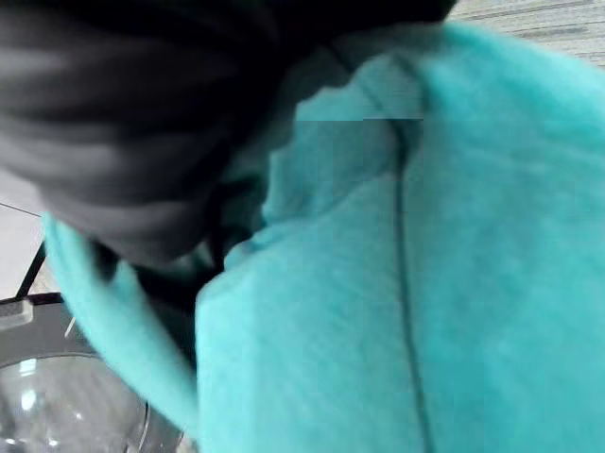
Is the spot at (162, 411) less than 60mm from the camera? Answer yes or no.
No
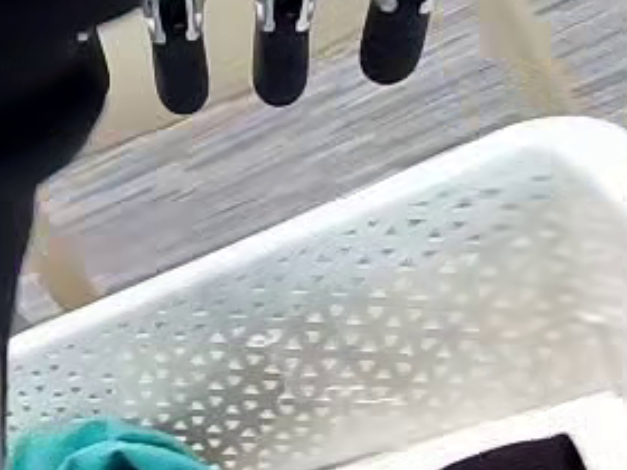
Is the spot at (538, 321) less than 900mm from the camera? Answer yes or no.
Yes
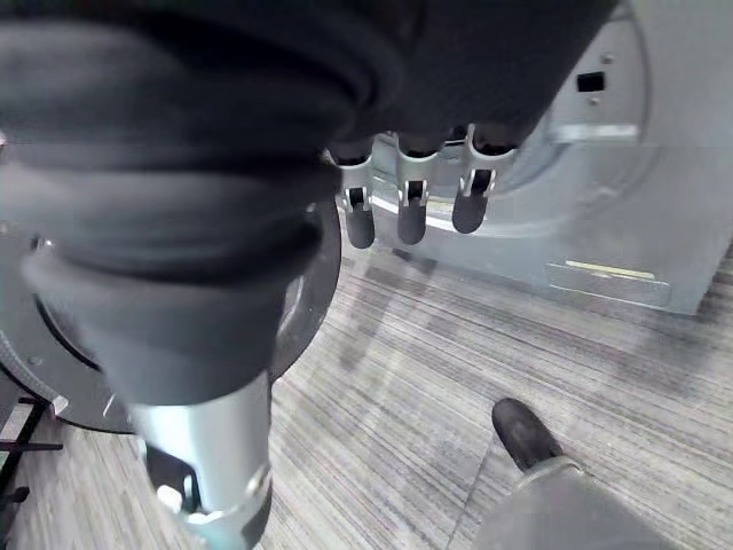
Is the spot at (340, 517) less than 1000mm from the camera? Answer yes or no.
Yes
